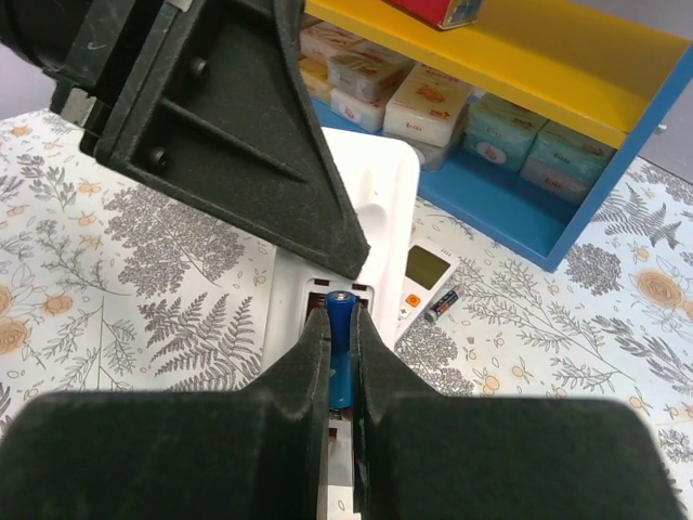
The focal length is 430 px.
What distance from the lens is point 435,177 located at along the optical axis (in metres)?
0.443

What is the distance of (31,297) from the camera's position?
33.9 cm

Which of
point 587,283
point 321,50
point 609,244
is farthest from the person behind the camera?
point 321,50

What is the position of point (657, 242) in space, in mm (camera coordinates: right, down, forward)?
(312, -23, 422)

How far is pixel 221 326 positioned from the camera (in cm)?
33.3

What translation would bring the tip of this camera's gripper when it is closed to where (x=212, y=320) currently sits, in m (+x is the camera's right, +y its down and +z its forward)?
(-0.105, 0.025, 0.187)

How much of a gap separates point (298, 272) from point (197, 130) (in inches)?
2.21

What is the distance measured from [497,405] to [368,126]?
0.476 m

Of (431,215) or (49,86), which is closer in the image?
(431,215)

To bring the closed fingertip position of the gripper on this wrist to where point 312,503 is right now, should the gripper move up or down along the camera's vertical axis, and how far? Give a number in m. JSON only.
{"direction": "down", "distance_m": 0.020}

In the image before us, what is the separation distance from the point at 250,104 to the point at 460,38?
29.1 cm

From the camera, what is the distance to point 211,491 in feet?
0.098

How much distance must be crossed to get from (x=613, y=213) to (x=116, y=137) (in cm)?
47.4

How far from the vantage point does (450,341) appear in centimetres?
33.7

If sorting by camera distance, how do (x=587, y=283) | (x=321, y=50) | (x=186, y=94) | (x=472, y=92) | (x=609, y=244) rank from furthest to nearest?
1. (x=321, y=50)
2. (x=472, y=92)
3. (x=609, y=244)
4. (x=587, y=283)
5. (x=186, y=94)

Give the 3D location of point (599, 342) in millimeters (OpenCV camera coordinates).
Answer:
(206, 64, 345)

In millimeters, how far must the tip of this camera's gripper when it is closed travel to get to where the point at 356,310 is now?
12

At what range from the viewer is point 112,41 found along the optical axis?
11.5 centimetres

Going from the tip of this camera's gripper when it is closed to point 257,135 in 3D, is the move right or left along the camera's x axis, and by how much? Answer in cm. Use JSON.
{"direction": "left", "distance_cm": 2.7}

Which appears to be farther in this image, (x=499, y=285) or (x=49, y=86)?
(x=49, y=86)

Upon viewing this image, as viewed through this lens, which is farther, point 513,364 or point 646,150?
point 646,150

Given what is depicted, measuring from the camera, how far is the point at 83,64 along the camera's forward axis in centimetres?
11.4

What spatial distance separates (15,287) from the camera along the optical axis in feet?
1.127

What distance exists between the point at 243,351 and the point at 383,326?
0.197 metres

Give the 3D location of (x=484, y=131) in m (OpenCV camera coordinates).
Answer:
(0.142, -0.137, 0.436)

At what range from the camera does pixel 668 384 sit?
32.5 cm

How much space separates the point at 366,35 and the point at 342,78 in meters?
0.104
